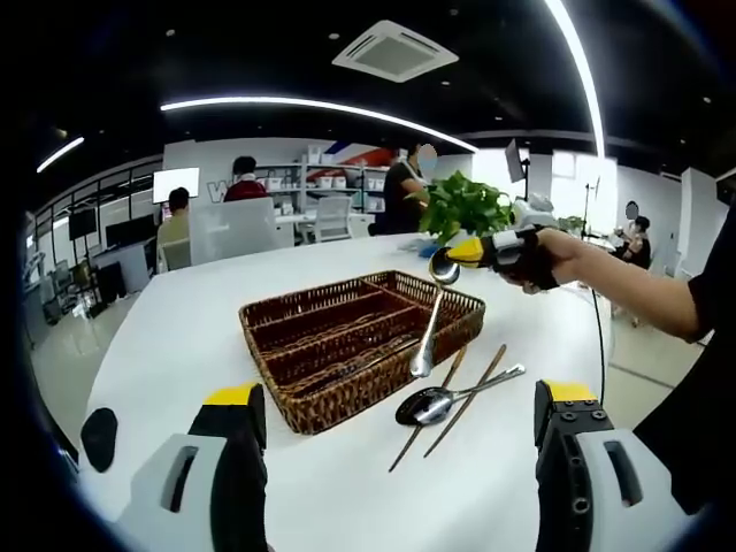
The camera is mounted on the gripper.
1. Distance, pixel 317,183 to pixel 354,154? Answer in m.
1.027 m
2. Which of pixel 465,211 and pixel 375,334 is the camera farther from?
Pixel 465,211
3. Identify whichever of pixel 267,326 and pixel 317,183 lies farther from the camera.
Pixel 317,183
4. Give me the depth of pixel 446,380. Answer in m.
0.288 m
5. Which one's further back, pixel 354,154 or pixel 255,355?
Pixel 354,154
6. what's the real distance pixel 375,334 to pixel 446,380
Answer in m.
0.120 m
